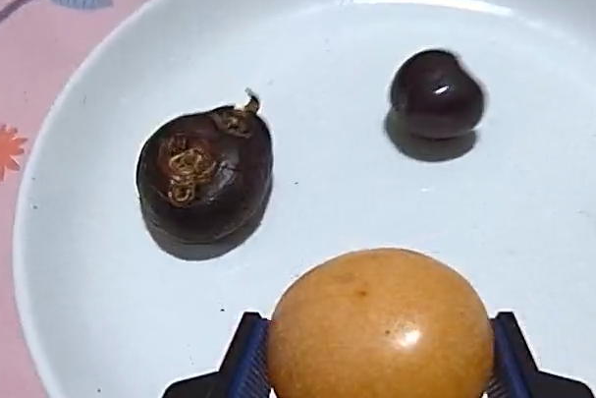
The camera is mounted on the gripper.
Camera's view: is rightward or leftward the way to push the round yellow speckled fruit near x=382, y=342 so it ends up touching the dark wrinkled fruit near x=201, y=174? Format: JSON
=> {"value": "leftward"}
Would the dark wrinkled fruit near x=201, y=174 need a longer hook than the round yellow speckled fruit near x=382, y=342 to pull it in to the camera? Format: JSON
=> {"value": "yes"}
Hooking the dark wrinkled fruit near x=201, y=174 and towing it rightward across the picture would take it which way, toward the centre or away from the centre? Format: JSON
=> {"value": "toward the centre"}
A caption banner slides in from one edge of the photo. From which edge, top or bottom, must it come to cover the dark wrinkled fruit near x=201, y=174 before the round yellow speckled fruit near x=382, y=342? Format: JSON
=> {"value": "top"}
